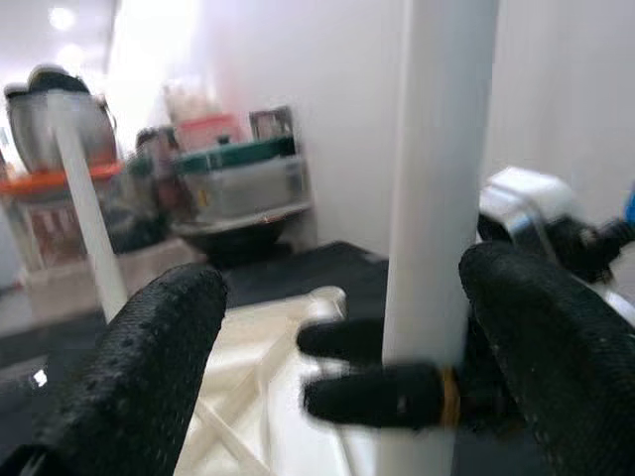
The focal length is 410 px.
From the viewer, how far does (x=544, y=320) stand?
2.85 inches

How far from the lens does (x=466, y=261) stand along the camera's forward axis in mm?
102

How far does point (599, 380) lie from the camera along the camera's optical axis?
0.060m

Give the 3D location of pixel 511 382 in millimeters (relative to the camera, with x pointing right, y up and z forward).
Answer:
(40, -30, 83)

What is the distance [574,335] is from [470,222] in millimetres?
90

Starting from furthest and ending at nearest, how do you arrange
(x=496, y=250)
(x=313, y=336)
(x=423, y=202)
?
(x=313, y=336) > (x=423, y=202) > (x=496, y=250)

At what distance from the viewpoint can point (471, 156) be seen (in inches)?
5.72

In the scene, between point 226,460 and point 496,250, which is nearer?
point 496,250

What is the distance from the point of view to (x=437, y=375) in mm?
153

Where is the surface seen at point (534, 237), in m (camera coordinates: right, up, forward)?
(0.089, 0.001, 0.166)

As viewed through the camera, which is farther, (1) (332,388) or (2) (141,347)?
(1) (332,388)

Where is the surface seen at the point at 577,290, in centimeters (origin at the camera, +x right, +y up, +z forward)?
(4.7, -0.9, 7.2)

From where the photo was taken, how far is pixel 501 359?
8.7 centimetres

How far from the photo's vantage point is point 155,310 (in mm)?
73

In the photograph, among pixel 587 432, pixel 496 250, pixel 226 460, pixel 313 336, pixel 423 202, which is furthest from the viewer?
pixel 226 460

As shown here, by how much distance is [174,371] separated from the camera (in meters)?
0.071

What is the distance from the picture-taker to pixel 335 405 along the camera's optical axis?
0.149 meters

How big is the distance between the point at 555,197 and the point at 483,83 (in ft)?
0.205

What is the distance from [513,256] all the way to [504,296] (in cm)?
1.0

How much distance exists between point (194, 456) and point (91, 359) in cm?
35.4

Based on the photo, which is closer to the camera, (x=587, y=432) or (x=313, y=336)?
(x=587, y=432)
